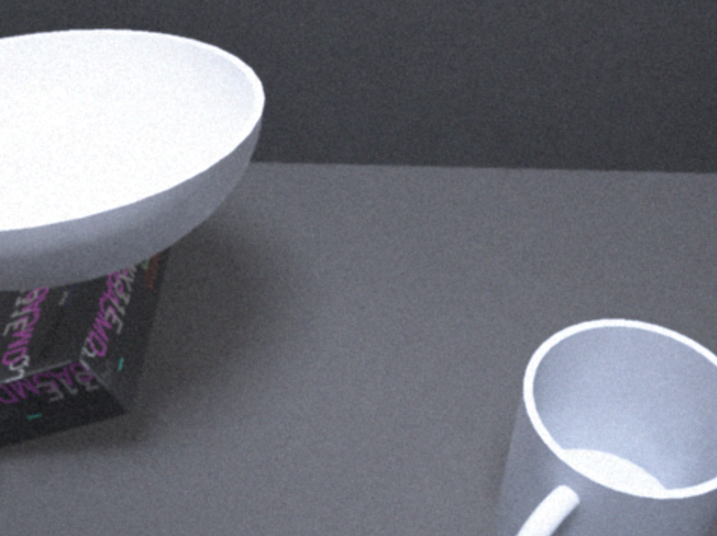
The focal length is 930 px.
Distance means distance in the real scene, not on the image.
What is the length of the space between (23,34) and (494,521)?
38.5cm

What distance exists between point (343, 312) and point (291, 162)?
142 millimetres

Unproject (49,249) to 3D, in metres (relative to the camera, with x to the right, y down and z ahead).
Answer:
(-0.101, -0.006, 0.304)

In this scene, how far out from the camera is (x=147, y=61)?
1.440 ft

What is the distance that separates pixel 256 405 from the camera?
0.458 m

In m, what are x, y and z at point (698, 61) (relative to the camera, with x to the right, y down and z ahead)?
(0.203, -0.124, 0.555)

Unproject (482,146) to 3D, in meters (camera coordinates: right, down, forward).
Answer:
(0.080, -0.079, 0.598)

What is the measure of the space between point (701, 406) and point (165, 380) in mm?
255

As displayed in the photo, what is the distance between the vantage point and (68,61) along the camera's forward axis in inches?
17.44

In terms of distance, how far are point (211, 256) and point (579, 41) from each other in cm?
25.1

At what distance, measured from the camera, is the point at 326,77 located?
56.6 cm

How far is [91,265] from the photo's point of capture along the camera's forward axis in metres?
0.322

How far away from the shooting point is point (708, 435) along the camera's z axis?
0.380 m

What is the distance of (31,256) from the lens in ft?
1.002

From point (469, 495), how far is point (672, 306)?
0.177 metres

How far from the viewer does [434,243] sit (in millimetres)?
552

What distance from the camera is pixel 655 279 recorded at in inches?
20.95
